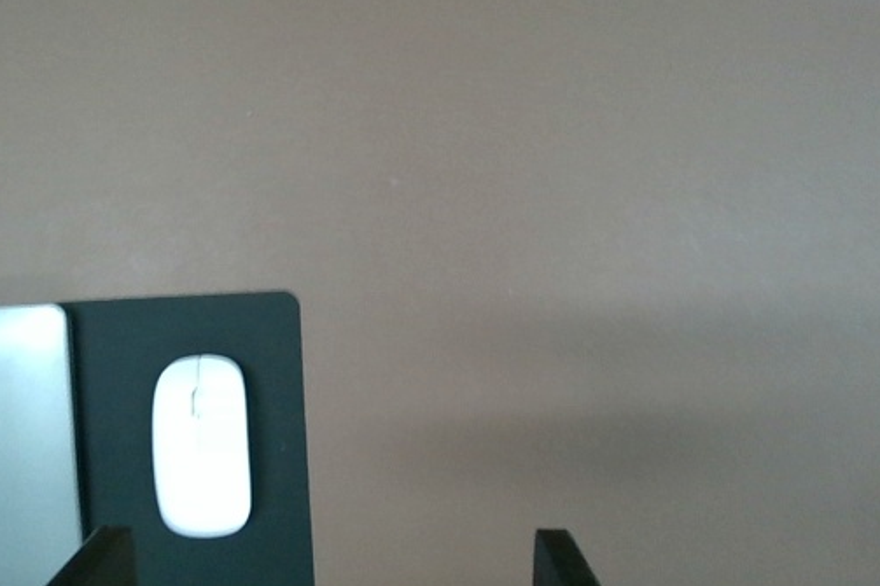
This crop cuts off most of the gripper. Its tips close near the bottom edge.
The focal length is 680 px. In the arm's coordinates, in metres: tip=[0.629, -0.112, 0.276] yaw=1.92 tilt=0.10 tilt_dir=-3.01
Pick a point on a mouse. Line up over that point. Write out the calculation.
Mouse: at (202, 441)
Going straight down, the gripper lands at: (352, 409)
Gap right in the picture ≈ -0.094 m
Gap up in the picture ≈ -0.016 m
Picture right, in the arm's axes = (cos(yaw), sin(yaw)) = (cos(1.92), sin(1.92)) = (-0.342, 0.940)
Picture up, in the arm's axes = (-sin(yaw), cos(yaw)) = (-0.940, -0.342)
Move = gap right × picture right + gap up × picture up = -0.094 × (-0.342, 0.940) + (-0.016) × (-0.940, -0.342) = (0.047, -0.083) m
New position = tip + move = (0.629, -0.112) + (0.047, -0.083) = (0.676, -0.195) m
Length of the move = √(0.047² + (-0.083)²) = 0.095 m
Already lined up (within 0.02 m)? 0.095 ≥ 0.02, so no
